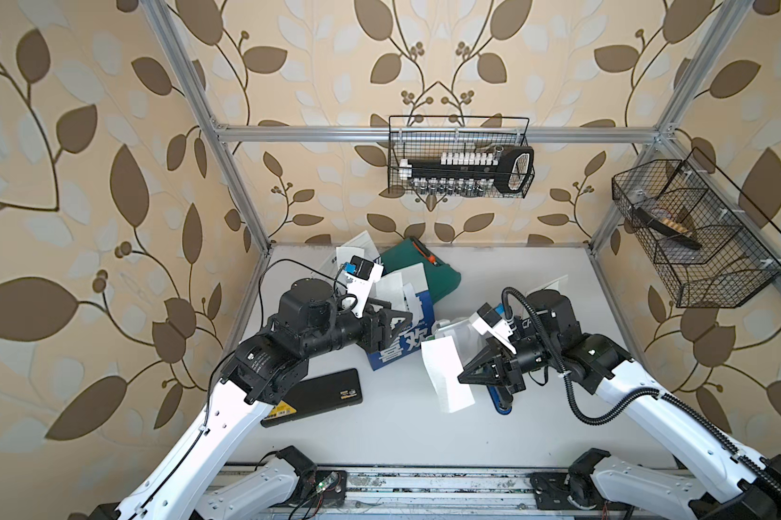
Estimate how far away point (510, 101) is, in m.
0.885
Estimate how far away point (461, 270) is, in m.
1.124
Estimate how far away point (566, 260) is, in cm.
119.4
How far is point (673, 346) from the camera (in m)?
0.911
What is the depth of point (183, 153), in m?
0.845
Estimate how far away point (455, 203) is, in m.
1.134
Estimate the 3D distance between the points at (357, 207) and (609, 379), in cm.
87.6
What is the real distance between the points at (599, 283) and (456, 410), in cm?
76.7
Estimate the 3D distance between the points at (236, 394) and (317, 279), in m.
0.176
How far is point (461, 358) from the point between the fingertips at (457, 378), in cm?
4.0
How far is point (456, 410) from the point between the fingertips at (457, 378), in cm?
6.2
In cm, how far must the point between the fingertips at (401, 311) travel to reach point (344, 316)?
12.6
